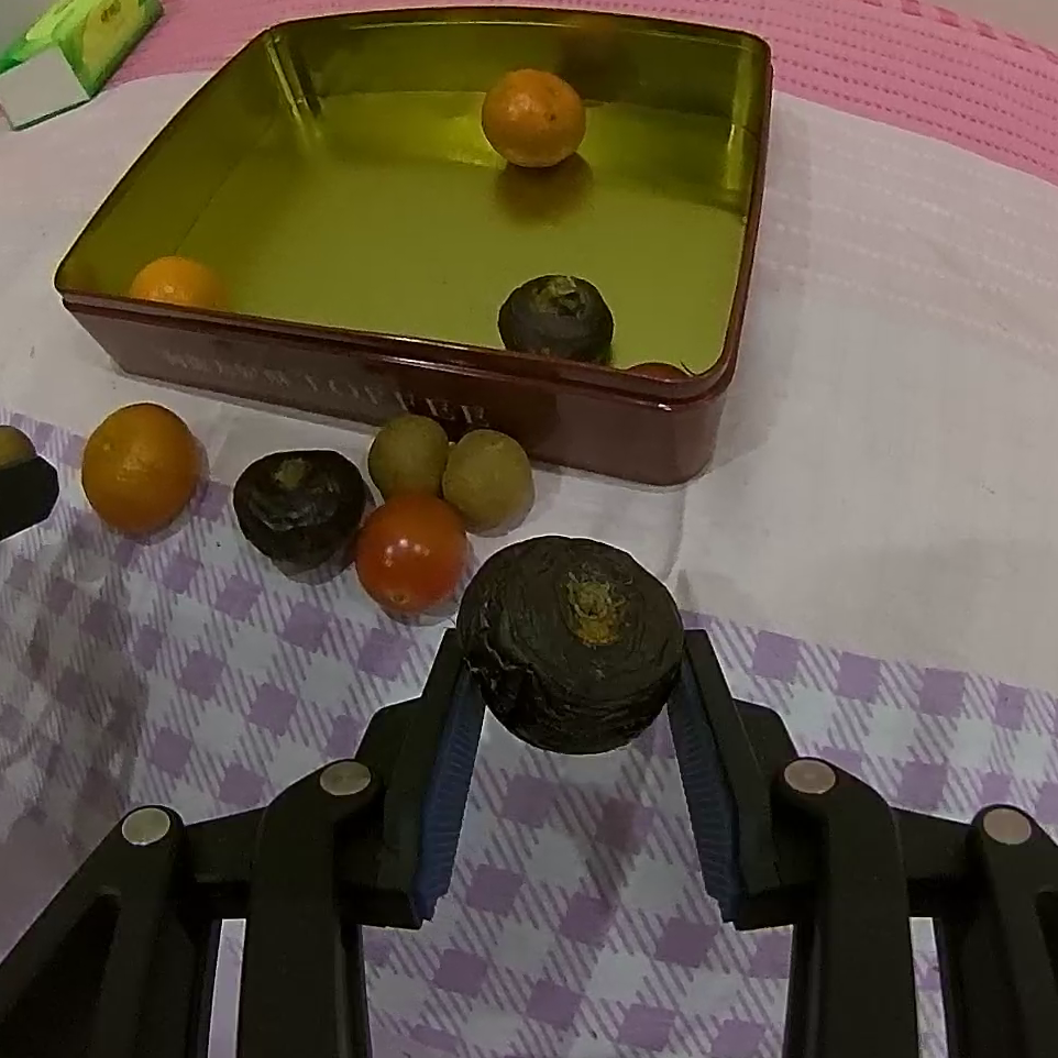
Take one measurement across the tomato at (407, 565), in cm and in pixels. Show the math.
True size ≈ 3.2 cm
Edge pixels: (386, 610), (439, 499)
Size in pixels = sqrt((439 - 386)^2 + (610 - 499)^2) = 123 px
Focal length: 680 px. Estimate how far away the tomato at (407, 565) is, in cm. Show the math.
Depth = focal length * true size / size in pixels = 680 * 3.2 / 123 = 17.7 cm
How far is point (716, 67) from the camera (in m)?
0.231
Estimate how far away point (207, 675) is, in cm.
17.5
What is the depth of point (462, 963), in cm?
14.1
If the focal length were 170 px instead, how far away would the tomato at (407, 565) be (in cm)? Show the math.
Depth = focal length * true size / size in pixels = 170 * 3.2 / 123 = 4.4 cm
